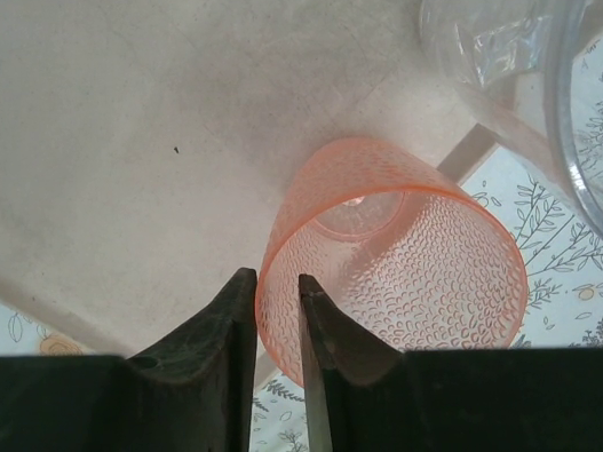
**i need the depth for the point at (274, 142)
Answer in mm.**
208 millimetres

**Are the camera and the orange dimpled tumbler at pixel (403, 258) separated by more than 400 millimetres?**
Nope

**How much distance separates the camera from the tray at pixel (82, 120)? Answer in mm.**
203 millimetres

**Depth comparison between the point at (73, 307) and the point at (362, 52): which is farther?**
The point at (73, 307)

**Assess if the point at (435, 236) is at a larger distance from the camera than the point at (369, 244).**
Nope

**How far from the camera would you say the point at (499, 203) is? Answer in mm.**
226 millimetres

